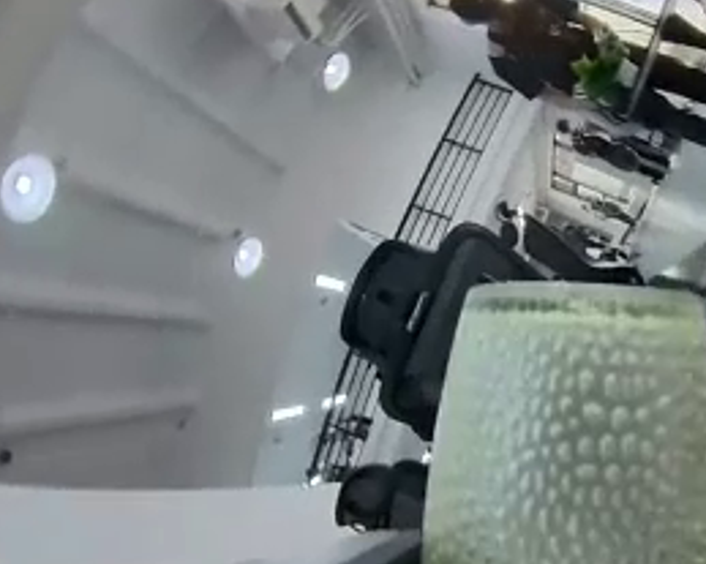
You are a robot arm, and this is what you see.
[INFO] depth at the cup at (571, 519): 6 cm
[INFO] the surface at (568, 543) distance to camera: 6 cm
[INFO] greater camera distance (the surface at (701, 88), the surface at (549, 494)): The surface at (701, 88)
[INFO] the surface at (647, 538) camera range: 5 cm
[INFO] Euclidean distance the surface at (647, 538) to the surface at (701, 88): 213 cm
